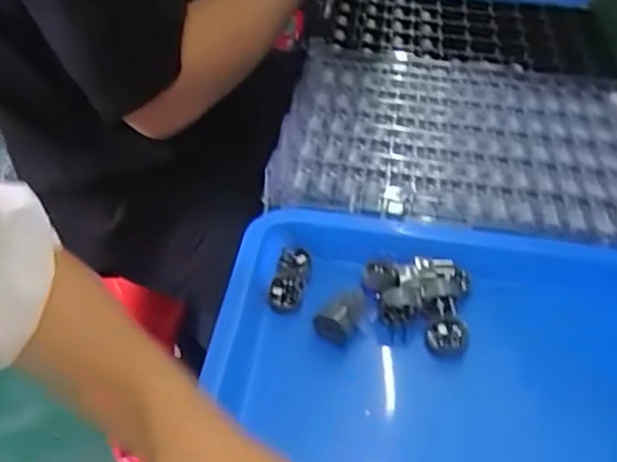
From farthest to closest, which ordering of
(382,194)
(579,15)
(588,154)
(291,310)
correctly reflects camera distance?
1. (579,15)
2. (588,154)
3. (382,194)
4. (291,310)

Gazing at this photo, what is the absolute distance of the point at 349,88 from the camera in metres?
0.627

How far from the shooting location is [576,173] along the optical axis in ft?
1.793

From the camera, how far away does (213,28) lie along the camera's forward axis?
3.338ft

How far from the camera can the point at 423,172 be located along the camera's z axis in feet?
1.732

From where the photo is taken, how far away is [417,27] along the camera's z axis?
2.514ft

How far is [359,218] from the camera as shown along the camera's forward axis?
49.5cm

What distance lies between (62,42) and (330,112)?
0.247 meters

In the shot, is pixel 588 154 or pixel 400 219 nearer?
pixel 400 219

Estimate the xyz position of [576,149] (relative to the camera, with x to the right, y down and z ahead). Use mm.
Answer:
(235, -72, 565)

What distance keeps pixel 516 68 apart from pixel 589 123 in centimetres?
11.2

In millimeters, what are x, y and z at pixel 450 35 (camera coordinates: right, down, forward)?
(165, -227, 748)

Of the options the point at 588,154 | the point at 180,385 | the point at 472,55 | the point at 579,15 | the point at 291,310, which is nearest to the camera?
the point at 180,385

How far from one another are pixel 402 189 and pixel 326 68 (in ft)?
0.694

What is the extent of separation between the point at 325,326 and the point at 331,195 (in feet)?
0.410

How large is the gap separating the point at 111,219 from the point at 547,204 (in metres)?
0.463

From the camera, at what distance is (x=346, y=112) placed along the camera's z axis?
1.954 feet

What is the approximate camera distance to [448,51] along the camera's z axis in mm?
710

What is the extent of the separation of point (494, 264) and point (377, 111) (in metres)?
0.192

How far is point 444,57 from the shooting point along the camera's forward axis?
2.302 feet

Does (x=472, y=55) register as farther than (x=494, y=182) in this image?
Yes

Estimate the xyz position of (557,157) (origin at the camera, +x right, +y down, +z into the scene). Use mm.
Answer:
(217, -64, 562)

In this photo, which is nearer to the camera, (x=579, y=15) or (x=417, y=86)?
(x=417, y=86)
